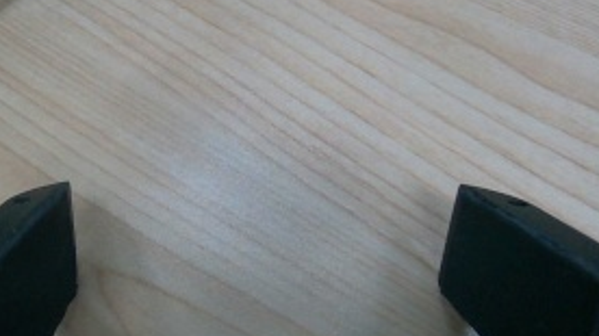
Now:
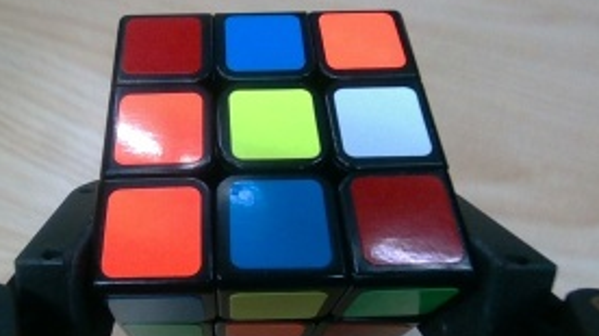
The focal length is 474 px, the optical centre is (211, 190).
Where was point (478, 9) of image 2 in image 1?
out of view
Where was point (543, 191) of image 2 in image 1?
out of view
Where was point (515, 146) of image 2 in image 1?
out of view
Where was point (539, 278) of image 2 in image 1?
on the gripper
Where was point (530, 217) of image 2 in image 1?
out of view
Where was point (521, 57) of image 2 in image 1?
out of view
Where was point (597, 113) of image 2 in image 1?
out of view
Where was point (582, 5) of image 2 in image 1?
out of view
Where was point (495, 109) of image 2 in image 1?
out of view
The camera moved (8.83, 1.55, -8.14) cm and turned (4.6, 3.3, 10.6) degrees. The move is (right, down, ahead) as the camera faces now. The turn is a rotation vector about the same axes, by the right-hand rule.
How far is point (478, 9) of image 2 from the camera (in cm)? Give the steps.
Match in image 1: out of view, so can't triangulate
Depth by eye: about 23.4 cm
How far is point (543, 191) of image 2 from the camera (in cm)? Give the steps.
Match in image 1: out of view, so can't triangulate
Depth by eye: about 17.7 cm
